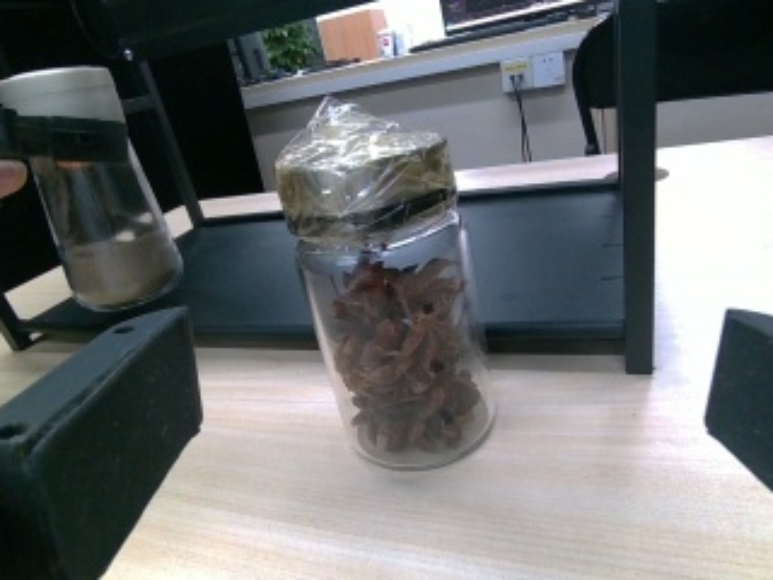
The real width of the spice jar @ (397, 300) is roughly 61 mm.
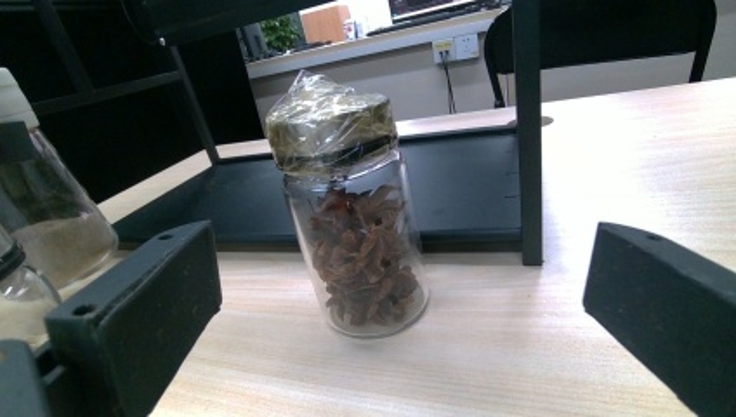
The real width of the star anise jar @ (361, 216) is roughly 60 mm.
